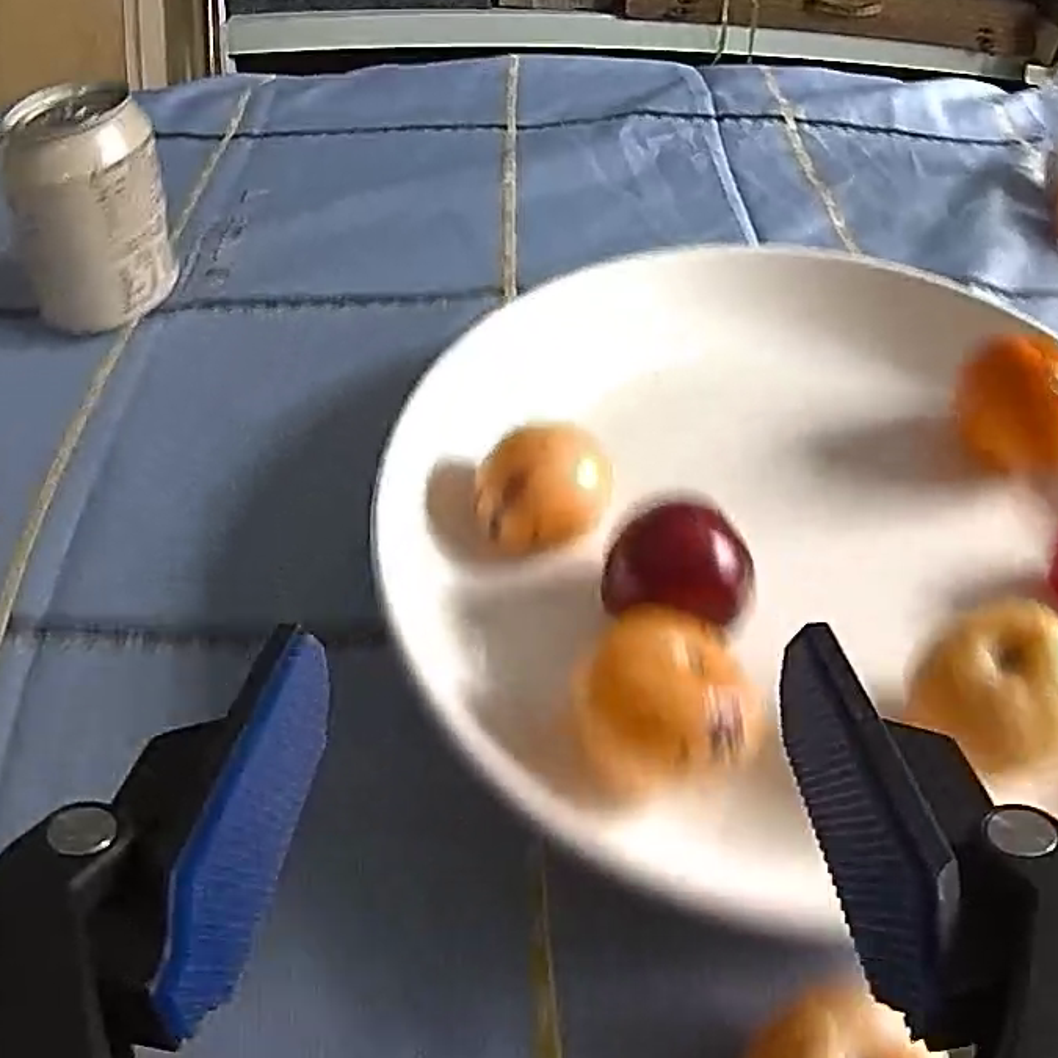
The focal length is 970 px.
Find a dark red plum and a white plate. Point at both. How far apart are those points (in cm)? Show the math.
Dark red plum: at (679, 563), depth ≈ 23.3 cm
White plate: at (804, 301), depth ≈ 35.4 cm
Gap across the image ≈ 9.9 cm
Depth gap = 35.4 − 23.3 = 12.1 cm
Straight-line distance = √(gap across the image² + depth gap²) = √(9.9² + 12.1²) = 15.6 cm
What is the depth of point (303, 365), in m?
0.350
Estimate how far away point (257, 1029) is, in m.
0.175
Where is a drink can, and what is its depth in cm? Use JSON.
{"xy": [91, 223], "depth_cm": 33.0}
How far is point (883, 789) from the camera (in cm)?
8.2
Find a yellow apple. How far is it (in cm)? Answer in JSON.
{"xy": [1003, 681], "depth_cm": 20.2}
